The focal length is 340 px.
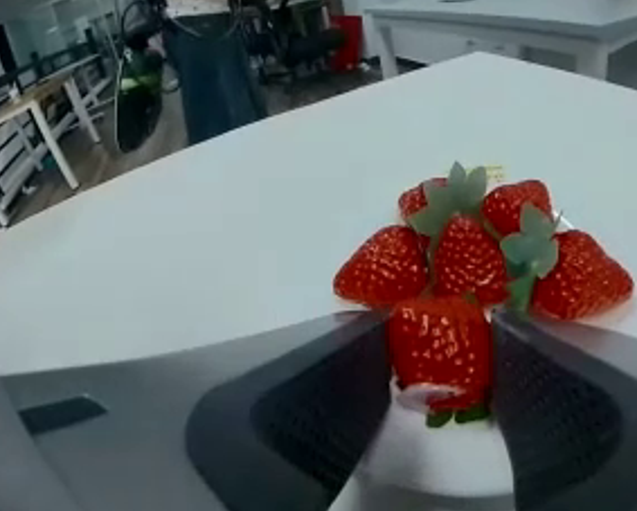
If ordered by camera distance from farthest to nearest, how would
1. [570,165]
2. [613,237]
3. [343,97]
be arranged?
[343,97] → [570,165] → [613,237]

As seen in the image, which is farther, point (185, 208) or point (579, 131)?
point (185, 208)

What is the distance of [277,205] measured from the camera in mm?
238

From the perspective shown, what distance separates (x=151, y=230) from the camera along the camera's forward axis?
10.29 inches

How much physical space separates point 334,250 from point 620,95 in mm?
288

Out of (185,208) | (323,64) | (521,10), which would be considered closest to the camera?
(185,208)

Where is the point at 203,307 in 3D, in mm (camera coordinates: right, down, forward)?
(-60, 28, 194)

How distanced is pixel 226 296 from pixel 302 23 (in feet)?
13.07

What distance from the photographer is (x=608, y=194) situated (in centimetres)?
14.5

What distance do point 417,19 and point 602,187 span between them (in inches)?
41.22

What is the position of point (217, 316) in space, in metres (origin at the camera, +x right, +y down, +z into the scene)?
(-0.051, 0.031, 0.187)

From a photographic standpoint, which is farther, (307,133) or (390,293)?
(307,133)

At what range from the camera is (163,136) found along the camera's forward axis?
2.79m

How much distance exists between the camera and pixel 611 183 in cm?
14.9

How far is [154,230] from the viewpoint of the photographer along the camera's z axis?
26.1cm

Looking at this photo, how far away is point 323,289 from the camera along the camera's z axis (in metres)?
0.18

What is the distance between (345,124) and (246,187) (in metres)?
0.11

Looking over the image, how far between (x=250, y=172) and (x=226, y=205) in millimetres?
42

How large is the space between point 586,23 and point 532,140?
0.52 m

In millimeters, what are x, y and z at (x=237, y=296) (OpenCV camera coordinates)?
(-42, 21, 192)

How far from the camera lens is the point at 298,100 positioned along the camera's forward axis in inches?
109.43

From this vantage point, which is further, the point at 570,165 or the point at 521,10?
the point at 521,10

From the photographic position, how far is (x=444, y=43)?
2.08 m
